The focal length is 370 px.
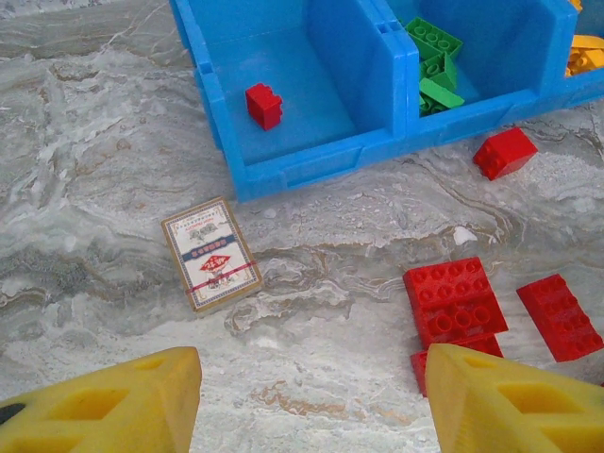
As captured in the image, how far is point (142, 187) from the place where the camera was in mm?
350

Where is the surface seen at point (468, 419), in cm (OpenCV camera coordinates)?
(3.1, 3.6, 6.9)

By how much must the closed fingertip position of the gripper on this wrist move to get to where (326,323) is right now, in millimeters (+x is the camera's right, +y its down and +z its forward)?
(15, 44, 211)

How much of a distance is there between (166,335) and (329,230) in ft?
0.535

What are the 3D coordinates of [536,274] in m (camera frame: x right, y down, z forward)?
(0.206, 0.042, 0.329)

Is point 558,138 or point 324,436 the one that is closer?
point 324,436

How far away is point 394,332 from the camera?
303 mm

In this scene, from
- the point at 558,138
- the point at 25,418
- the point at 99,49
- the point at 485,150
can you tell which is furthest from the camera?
the point at 99,49

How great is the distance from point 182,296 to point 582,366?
33.3 cm

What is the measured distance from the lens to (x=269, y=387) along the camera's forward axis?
0.925 ft

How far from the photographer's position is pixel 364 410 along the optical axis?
10.94 inches

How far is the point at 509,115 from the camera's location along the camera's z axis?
35.4 centimetres

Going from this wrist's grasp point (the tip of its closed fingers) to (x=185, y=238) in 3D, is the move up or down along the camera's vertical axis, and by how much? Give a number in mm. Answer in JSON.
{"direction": "up", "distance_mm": 26}

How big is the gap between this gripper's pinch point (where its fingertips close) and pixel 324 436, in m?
0.213

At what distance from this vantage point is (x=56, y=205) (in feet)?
1.110

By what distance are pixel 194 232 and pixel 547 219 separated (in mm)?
329

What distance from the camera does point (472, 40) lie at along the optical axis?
39.9cm

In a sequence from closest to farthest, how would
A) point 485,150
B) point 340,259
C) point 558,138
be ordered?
point 340,259
point 485,150
point 558,138

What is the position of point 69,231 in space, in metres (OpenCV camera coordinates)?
(-0.212, 0.004, 0.328)

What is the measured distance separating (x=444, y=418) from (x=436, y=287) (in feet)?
0.762

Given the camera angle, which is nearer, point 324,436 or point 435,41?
point 324,436

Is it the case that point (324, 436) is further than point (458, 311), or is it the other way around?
point (458, 311)

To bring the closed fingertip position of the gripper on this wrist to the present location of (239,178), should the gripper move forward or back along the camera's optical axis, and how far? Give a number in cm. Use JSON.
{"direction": "forward", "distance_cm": 19.5}

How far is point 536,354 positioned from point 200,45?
0.360 meters

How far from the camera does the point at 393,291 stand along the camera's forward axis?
0.318 meters

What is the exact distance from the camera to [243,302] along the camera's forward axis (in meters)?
0.308

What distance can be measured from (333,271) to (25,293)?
0.845 feet
